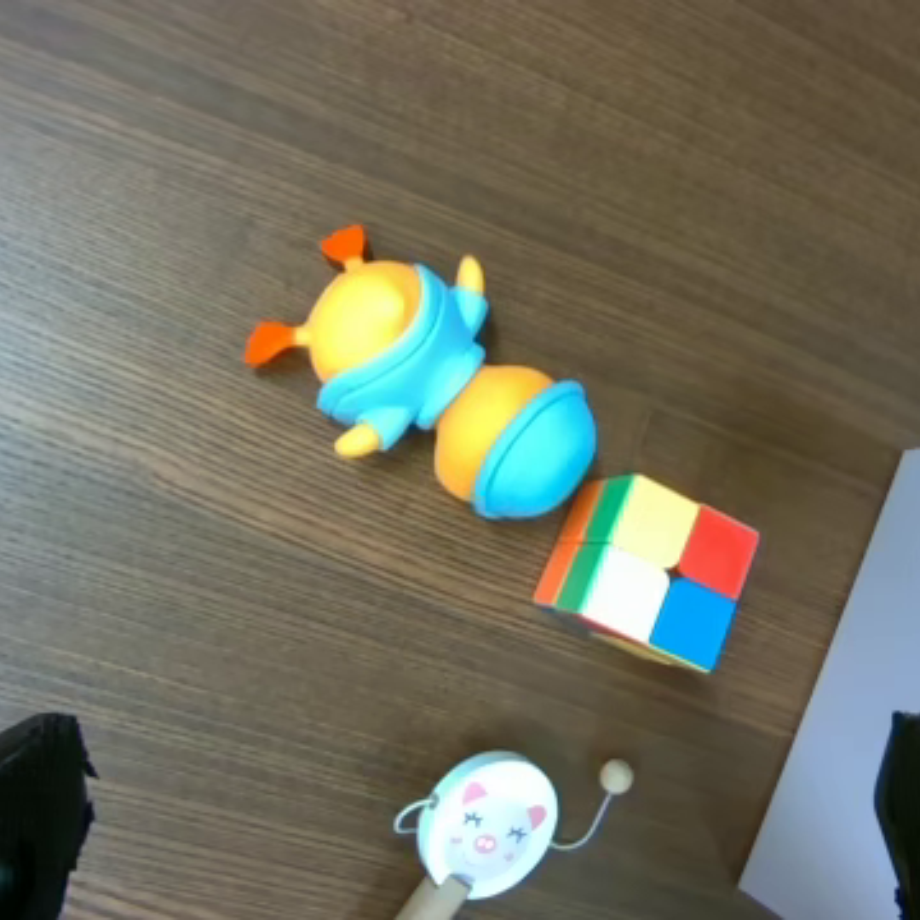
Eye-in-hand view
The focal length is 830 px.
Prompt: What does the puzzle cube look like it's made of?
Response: It seems to be made of plastic.

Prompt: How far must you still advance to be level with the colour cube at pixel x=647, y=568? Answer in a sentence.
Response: For the fingertips to be even with the colour cube at pixel x=647, y=568, the arm must advance 0.152 m.

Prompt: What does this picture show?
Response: A blue and orange toy figure, a multicoloured puzzle cube and a pig-faced rattle drum lie on a brown wood-grain surface, with a pale flat area to the right and dark gripper tips at the lower edges.

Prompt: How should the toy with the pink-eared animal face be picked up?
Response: By its stick handle

